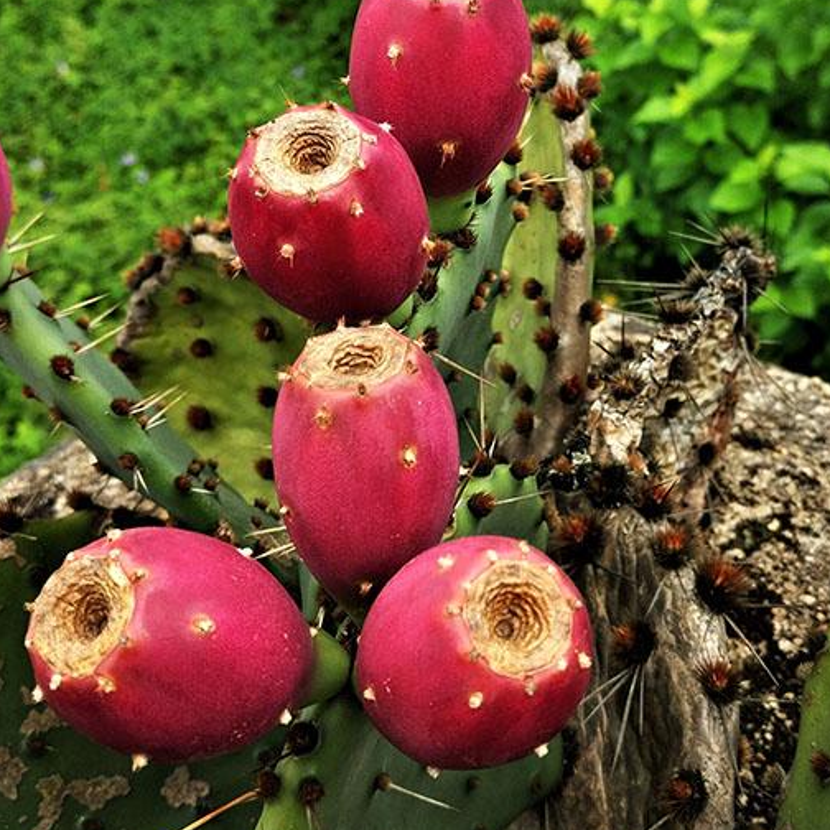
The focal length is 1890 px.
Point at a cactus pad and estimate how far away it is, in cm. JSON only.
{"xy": [214, 354], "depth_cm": 48.1}
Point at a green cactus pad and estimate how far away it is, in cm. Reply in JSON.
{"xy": [526, 287], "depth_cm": 43.4}
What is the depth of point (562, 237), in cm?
43.8
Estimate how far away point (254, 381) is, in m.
0.483
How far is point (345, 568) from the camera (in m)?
0.325
